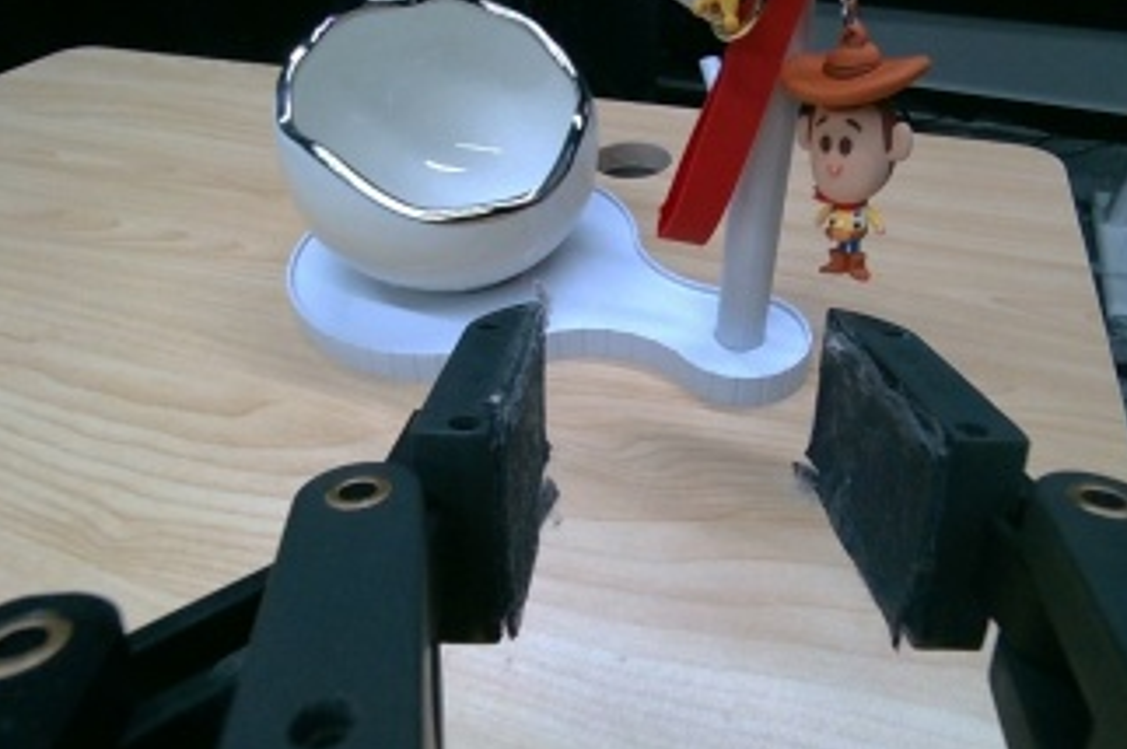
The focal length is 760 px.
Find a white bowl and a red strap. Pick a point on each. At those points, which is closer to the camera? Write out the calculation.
White bowl: pixel (435, 138), depth ≈ 36.8 cm
Red strap: pixel (726, 131), depth ≈ 22.8 cm
Depths: 22.8 < 36.8
Closer: red strap
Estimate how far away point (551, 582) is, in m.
0.241
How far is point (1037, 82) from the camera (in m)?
1.462
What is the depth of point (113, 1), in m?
1.317
